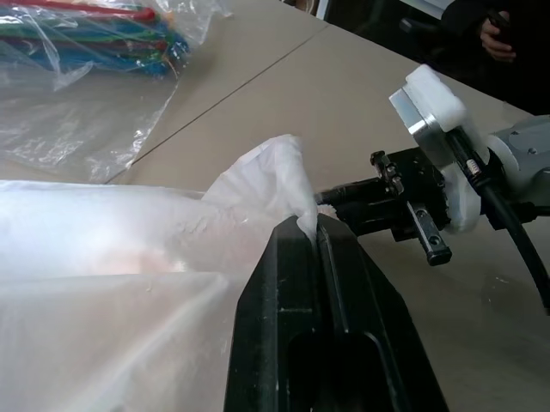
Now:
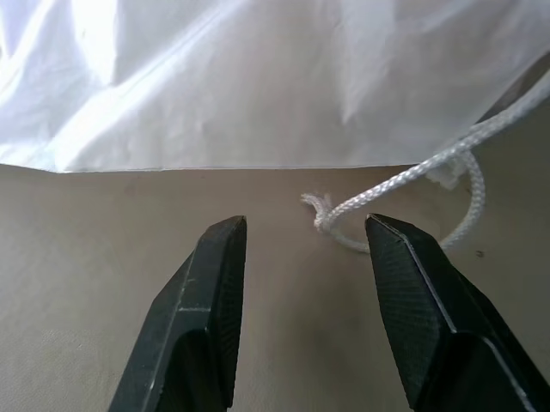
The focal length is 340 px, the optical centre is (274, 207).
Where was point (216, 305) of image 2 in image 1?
on the gripper
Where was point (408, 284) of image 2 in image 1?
on the gripper
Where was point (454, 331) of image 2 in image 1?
on the gripper
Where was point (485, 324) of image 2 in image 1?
on the gripper
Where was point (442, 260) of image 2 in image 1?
on the gripper
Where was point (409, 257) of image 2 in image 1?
on the gripper
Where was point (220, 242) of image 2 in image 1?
on the gripper
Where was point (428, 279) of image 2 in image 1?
on the gripper
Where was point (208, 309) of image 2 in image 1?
on the gripper
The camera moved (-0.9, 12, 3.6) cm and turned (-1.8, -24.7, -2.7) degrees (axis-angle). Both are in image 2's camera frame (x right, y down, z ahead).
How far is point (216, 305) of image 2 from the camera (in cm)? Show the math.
In image 1: it moves with the camera, so can't triangulate
Depth by eye: about 6.3 cm
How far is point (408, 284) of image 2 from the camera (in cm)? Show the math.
In image 1: it moves with the camera, so can't triangulate
Depth by eye: about 7.1 cm
